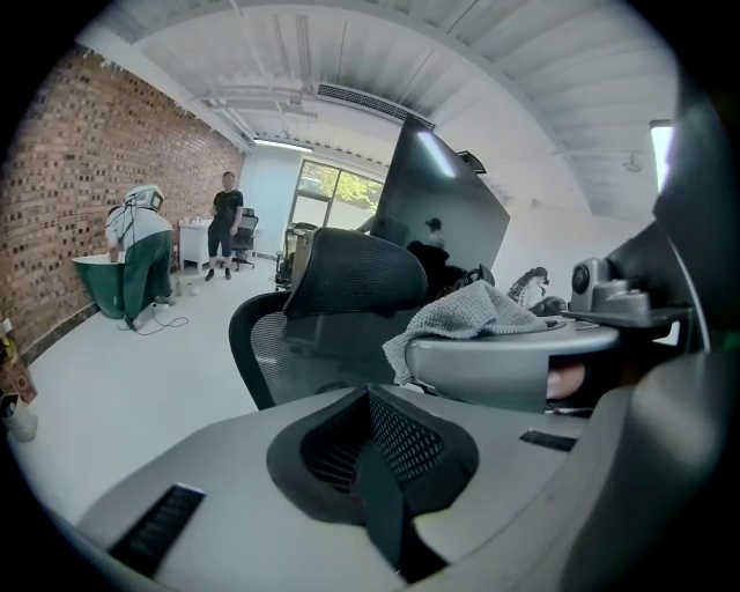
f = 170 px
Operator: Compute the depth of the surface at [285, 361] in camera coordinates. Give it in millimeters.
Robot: 290
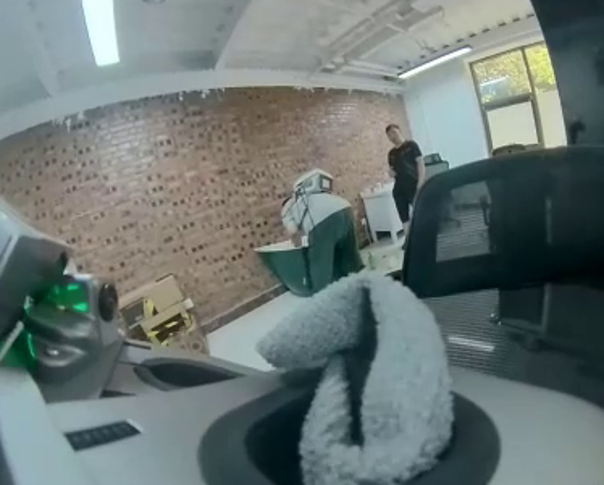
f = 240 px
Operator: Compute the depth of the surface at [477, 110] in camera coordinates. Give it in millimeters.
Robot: 3013
